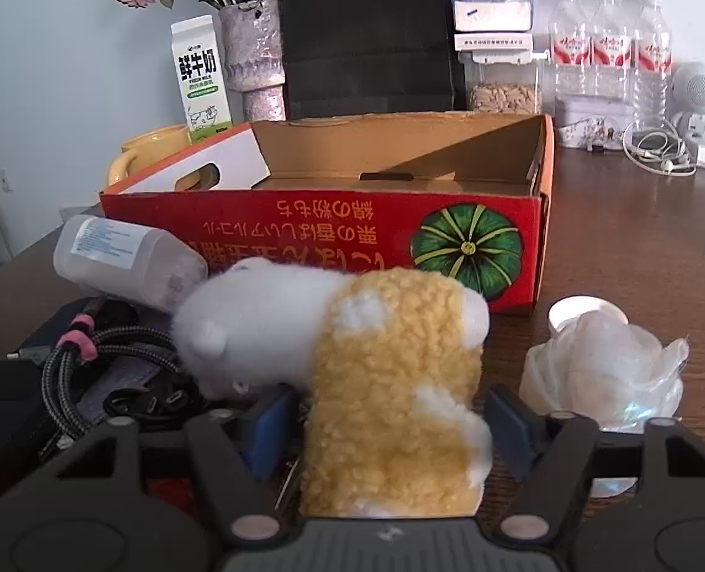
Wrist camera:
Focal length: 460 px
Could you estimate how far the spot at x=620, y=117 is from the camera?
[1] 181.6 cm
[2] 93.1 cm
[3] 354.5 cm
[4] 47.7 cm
[4] 47.7 cm
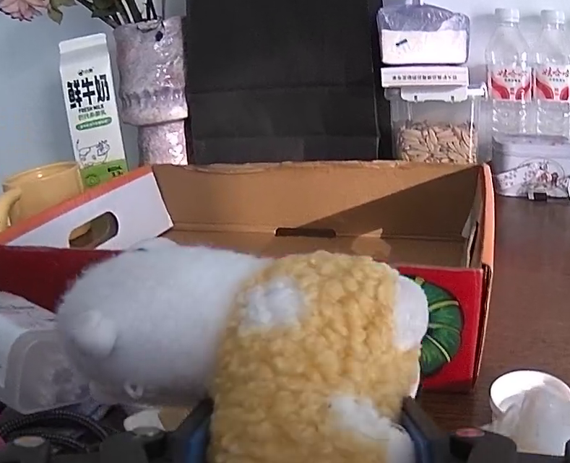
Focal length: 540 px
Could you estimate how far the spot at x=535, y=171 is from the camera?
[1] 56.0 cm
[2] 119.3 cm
[1] 56.0 cm
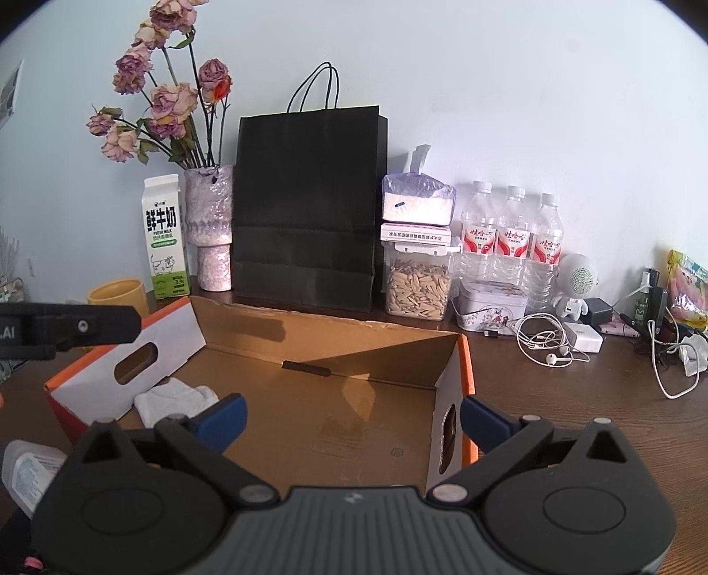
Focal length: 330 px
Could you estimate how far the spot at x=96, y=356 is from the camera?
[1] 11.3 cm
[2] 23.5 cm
[2] 23.5 cm
